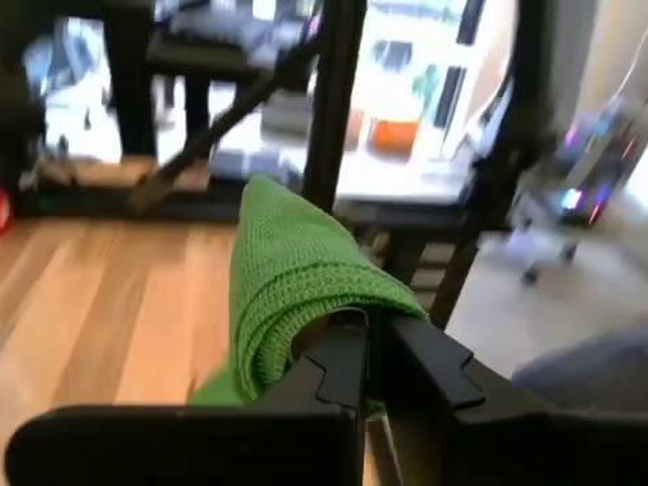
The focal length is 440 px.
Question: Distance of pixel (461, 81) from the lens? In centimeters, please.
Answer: Pixel (461, 81) sits about 318.9 cm away.

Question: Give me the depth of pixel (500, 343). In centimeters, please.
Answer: It's 157.4 cm away.

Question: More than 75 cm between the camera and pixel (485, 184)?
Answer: No

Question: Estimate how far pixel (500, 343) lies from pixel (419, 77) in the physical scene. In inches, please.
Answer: 92.6 in

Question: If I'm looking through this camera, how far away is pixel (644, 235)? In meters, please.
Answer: About 2.490 m.

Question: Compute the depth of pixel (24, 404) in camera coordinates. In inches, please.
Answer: Approximately 12.2 in.

